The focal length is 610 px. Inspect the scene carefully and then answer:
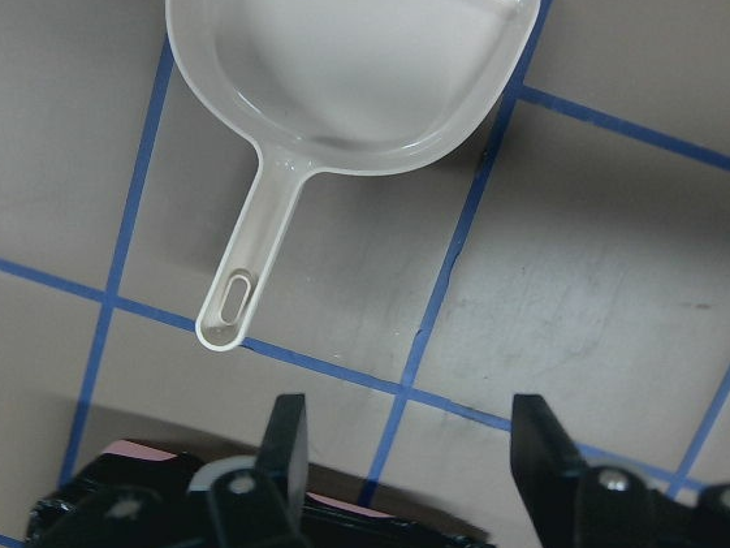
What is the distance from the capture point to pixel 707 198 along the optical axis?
438mm

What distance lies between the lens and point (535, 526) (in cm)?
13.9

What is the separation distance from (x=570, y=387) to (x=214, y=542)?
1.402 feet

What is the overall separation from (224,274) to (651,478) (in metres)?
0.37

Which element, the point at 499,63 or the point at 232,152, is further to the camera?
the point at 232,152

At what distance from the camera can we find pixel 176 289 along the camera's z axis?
1.509ft

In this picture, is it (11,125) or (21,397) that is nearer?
(11,125)

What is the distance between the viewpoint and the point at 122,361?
1.552 feet

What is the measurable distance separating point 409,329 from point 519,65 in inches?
8.09

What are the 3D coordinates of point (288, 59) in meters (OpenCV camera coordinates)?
(-0.053, -0.148, 0.420)

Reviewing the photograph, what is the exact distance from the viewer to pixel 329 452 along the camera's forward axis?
1.593ft

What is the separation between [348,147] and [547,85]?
146 millimetres

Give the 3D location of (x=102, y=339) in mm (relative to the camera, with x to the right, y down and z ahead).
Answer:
(-202, 50, 470)

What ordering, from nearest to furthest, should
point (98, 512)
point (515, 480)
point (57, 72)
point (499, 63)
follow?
point (98, 512)
point (515, 480)
point (499, 63)
point (57, 72)

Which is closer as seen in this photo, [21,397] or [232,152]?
[232,152]

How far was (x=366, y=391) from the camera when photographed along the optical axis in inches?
18.66

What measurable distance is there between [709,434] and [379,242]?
0.30 m

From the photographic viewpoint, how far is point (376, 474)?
489mm

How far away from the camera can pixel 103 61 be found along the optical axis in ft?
1.40

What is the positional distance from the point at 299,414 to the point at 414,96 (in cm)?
32.4

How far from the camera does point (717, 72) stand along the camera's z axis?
1.377 feet

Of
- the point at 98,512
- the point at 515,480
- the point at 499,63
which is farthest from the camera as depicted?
the point at 499,63

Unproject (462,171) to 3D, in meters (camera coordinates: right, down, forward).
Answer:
(0.070, -0.074, 0.437)
